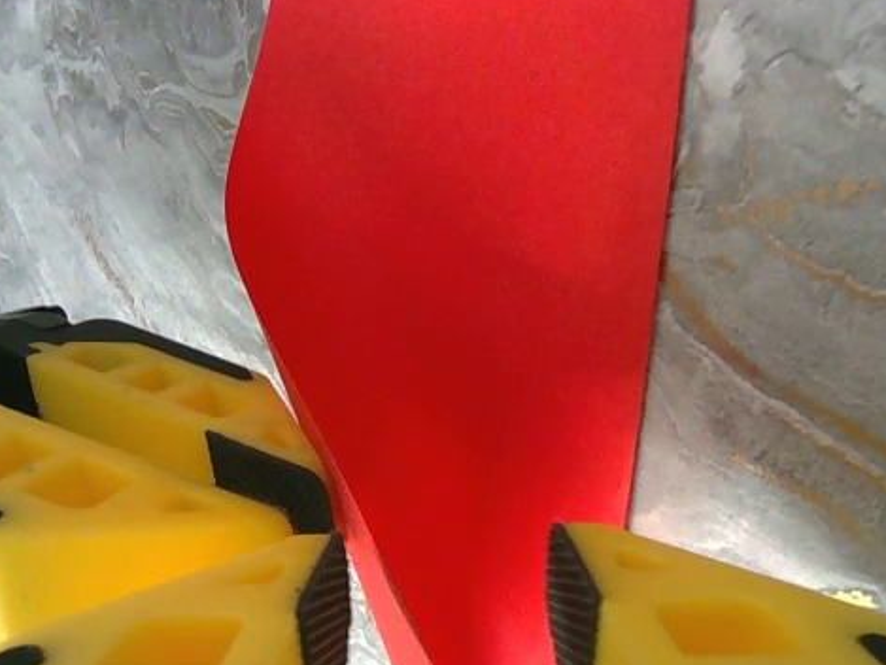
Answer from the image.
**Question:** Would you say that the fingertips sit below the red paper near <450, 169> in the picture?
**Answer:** Yep

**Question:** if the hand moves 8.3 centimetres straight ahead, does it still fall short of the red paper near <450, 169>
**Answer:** Nope

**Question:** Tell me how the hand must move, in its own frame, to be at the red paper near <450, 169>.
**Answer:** Right 0.1 centimetres / up 3.4 centimetres / forward 5.7 centimetres

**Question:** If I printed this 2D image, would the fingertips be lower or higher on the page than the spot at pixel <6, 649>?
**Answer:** Higher

